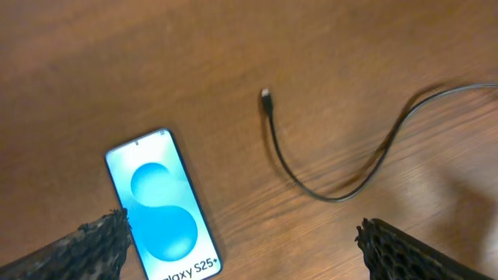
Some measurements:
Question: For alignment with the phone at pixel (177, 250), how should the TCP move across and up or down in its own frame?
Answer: Shift 2.9 inches left and 5.6 inches down.

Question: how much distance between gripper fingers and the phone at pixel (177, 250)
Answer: 7.7 inches in a straight line.

